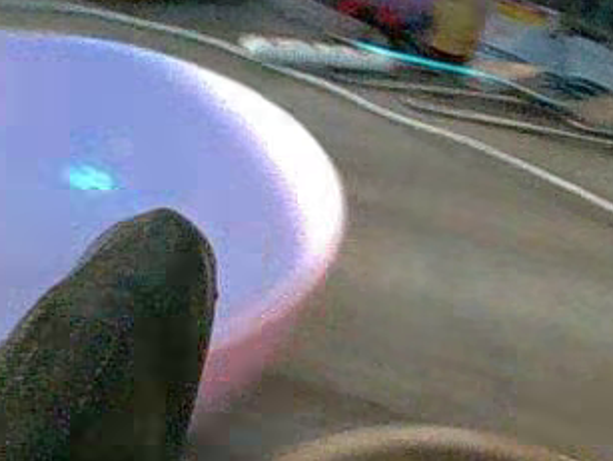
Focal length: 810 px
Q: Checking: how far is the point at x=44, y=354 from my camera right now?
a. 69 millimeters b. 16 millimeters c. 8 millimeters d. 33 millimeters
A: a
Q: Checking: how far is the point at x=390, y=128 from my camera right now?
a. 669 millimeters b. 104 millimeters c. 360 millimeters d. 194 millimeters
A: c
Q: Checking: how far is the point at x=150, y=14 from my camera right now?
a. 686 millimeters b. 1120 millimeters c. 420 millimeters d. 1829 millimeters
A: c
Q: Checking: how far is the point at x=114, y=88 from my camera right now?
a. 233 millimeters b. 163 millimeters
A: a
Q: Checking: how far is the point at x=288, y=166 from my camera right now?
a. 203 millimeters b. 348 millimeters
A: a
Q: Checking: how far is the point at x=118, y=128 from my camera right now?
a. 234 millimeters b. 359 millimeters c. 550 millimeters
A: a
